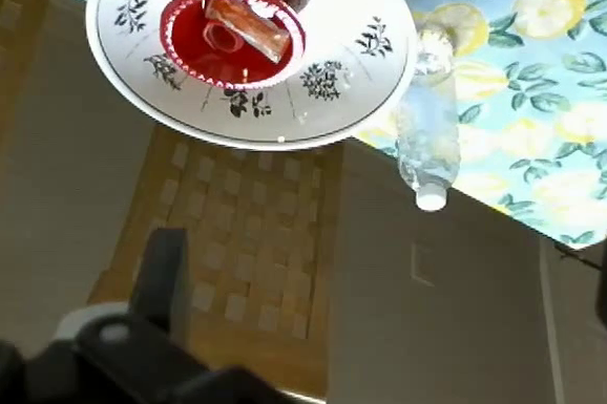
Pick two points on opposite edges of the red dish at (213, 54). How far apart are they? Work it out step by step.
True size ≈ 15.4 cm
Edge pixels: (160, 29), (305, 49)
Apparent size = sqrt((305 - 160)^2 + (49 - 29)^2) = 146 px
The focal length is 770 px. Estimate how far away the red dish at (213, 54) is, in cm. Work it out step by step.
Distance from the camera = focal length * true size / apparent size = 770 * 15.4 / 146 = 81.2 cm
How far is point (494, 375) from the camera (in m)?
2.196
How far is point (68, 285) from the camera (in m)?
1.501
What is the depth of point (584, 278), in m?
2.626
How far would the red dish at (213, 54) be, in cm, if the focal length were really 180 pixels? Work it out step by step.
Distance from the camera = focal length * true size / apparent size = 180 * 15.4 / 146 = 19.0 cm
